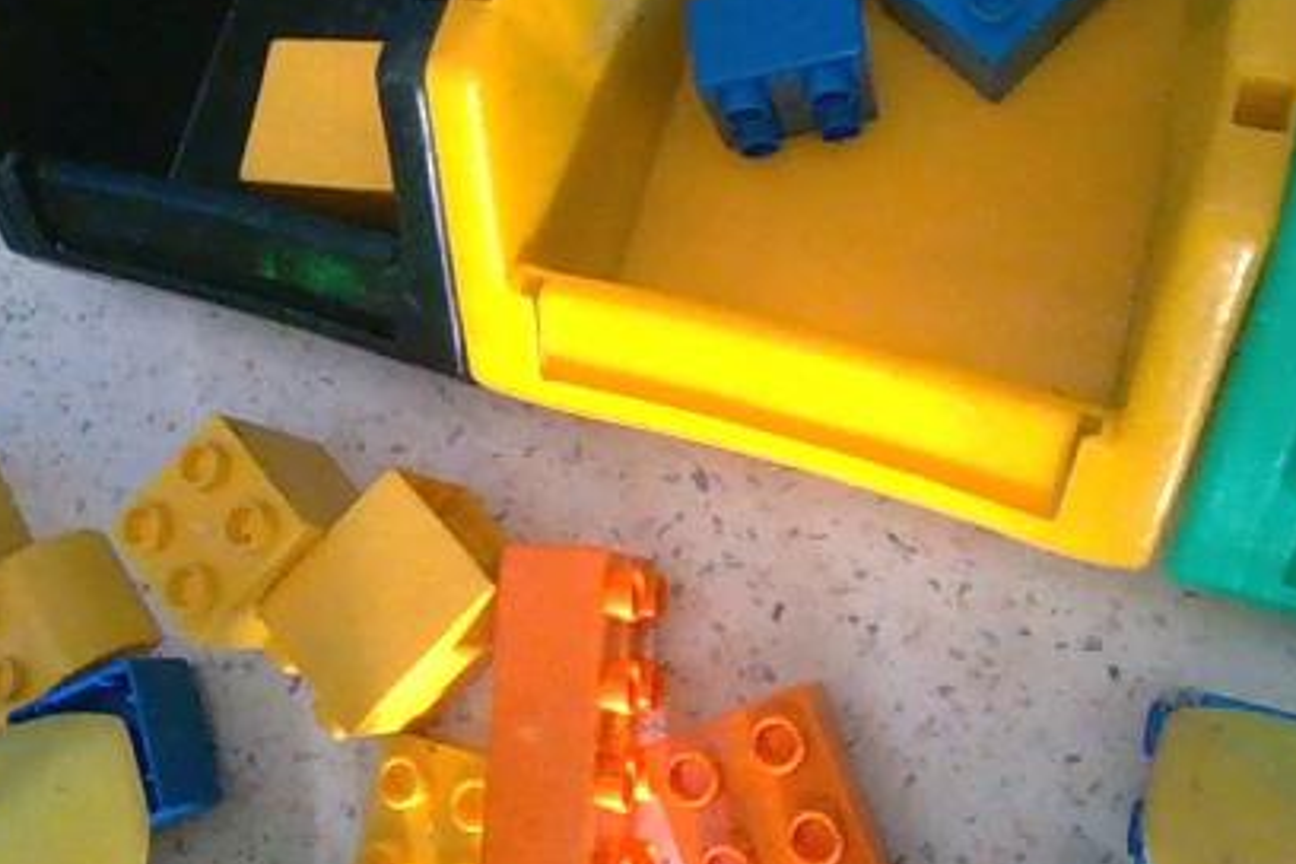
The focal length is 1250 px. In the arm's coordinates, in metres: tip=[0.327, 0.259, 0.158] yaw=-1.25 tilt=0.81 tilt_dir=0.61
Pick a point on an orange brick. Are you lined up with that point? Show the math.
Orange brick: pixel (770, 827)
Spot straight below the gripper: (870, 737)
Gap right in the image ~ -0.015 m
Gap up in the image ~ -0.014 m
Image right, in the arm's axes = (cos(yaw), sin(yaw)) = (cos(-1.25), sin(-1.25)) = (0.315, -0.949)
Image up, in the arm's axes = (-sin(yaw), cos(yaw)) = (0.949, 0.315)
Move = gap right * image right + gap up * image up = -0.015 * (0.315, -0.949) + (-0.014) * (0.949, 0.315) = (-0.018, 0.010) m
Goal = tip + move = (0.327, 0.259) + (-0.018, 0.010) = (0.309, 0.269) m
Length of the move = sqrt((-0.018)**2 + 0.010**2) = 0.021 m
Lined up (within 0.02 m)? 0.021 >= 0.02, so no
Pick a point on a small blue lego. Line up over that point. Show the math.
Small blue lego: pixel (779, 42)
Spot straight below the gripper: (870, 737)
Gap right in the image ~ -0.005 m
Gap up in the image ~ 0.120 m
Image right, in the arm's axes = (cos(yaw), sin(yaw)) = (cos(-1.25), sin(-1.25)) = (0.315, -0.949)
Image up, in the arm's axes = (-sin(yaw), cos(yaw)) = (0.949, 0.315)
Move = gap right * image right + gap up * image up = -0.005 * (0.315, -0.949) + 0.120 * (0.949, 0.315) = (0.112, 0.043) m
Goal = tip + move = (0.327, 0.259) + (0.112, 0.043) = (0.439, 0.302) m
Length of the move = sqrt(0.112**2 + 0.043**2) = 0.120 m
Lined up already (within 0.02 m)? 0.120 >= 0.02, so no
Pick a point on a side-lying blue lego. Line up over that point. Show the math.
Side-lying blue lego: pixel (150, 694)
Spot straight below the gripper: (870, 737)
Gap right in the image ~ -0.142 m
Gap up in the image ~ 0.008 m
Image right, in the arm's axes = (cos(yaw), sin(yaw)) = (cos(-1.25), sin(-1.25)) = (0.315, -0.949)
Image up, in the arm's axes = (-sin(yaw), cos(yaw)) = (0.949, 0.315)
Move = gap right * image right + gap up * image up = -0.142 * (0.315, -0.949) + 0.008 * (0.949, 0.315) = (-0.037, 0.137) m
Goal = tip + move = (0.327, 0.259) + (-0.037, 0.137) = (0.290, 0.396) m
Length of the move = sqrt((-0.037)**2 + 0.137**2) = 0.142 m
Lined up already (within 0.02 m)? 0.142 >= 0.02, so no
